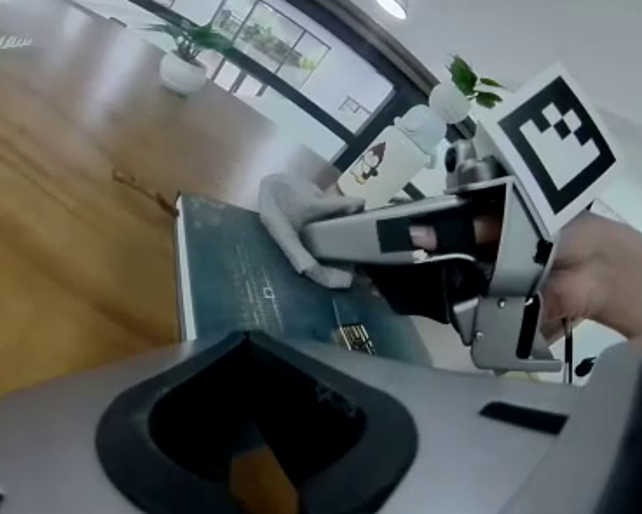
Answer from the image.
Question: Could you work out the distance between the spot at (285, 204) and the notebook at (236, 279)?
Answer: roughly 74 mm

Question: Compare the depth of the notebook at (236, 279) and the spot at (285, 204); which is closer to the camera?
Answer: the notebook

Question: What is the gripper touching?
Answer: a dark teal book

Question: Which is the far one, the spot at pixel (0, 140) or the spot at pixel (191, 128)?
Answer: the spot at pixel (191, 128)

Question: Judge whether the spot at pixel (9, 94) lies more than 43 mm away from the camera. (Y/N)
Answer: Y

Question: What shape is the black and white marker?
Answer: The marker is square.

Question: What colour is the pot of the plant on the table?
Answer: white

